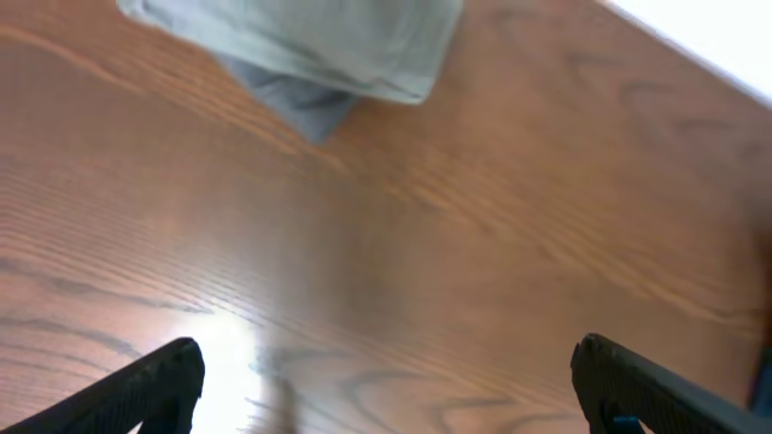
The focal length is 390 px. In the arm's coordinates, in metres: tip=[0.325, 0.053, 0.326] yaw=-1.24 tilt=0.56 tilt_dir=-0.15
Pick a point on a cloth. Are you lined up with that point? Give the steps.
Cloth: at (363, 47)
Spot straight below the gripper: (299, 259)
Offset right in the picture: about 0.051 m
Offset up in the picture: about 0.207 m
Picture right, in the arm's axes = (cos(yaw), sin(yaw)) = (cos(-1.24), sin(-1.24)) = (0.325, -0.946)
Picture up, in the arm's axes = (-sin(yaw), cos(yaw)) = (0.946, 0.325)
Move = offset right * picture right + offset up * picture up = 0.051 * (0.325, -0.946) + 0.207 * (0.946, 0.325) = (0.212, 0.019) m
Goal = tip + move = (0.325, 0.053) + (0.212, 0.019) = (0.537, 0.072) m
Length of the move = sqrt(0.212^2 + 0.019^2) = 0.213 m
Lined up (within 0.02 m)? 0.213 >= 0.02, so no
